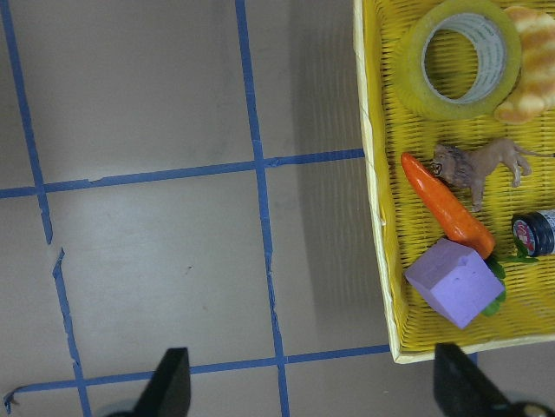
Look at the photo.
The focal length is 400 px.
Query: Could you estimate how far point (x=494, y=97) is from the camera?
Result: roughly 38.0 centimeters
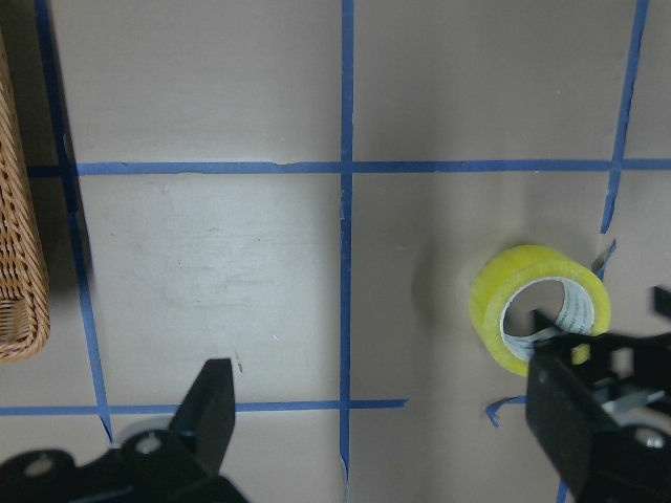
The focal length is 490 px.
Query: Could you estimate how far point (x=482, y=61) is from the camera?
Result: roughly 40.3 centimeters
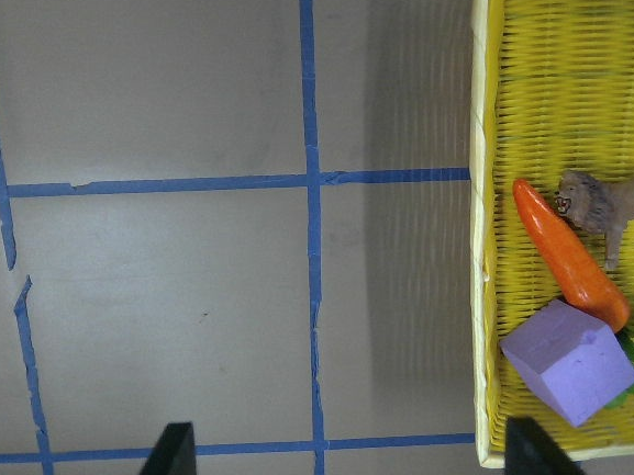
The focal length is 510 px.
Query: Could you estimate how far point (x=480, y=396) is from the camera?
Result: roughly 36.7 centimeters
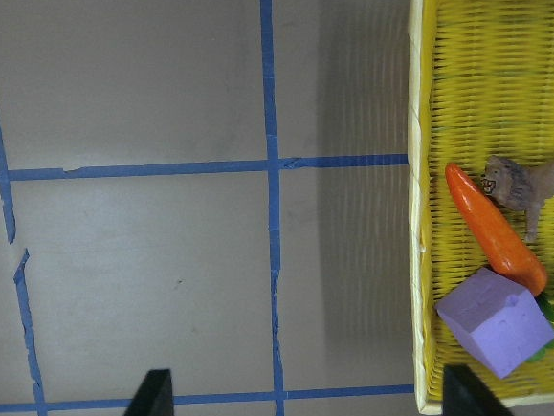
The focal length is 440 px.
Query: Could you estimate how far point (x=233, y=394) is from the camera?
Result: roughly 45.3 centimeters
